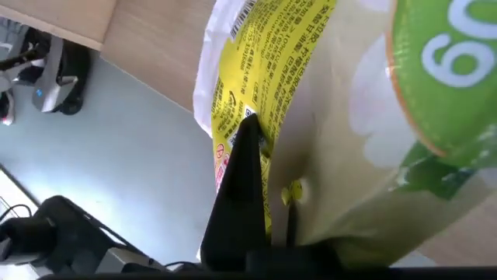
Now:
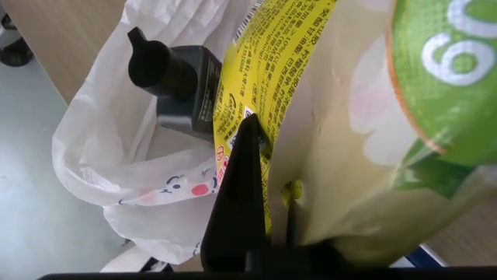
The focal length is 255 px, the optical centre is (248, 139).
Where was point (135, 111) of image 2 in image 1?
hidden
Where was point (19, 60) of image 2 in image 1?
[75, 108]
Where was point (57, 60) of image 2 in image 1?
[165, 79]
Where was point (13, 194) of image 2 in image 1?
[110, 211]
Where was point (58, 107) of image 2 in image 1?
[118, 134]
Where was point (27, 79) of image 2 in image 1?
[85, 121]
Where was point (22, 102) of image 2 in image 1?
[88, 139]
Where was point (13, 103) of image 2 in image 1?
[82, 143]
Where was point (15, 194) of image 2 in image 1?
[111, 210]
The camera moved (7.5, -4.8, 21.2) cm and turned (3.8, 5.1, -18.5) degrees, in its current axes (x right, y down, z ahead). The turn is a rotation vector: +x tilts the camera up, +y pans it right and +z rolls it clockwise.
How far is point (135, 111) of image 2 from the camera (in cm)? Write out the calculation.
Same point in image 1: hidden, so can't triangulate
Depth ≈ 27.9 cm
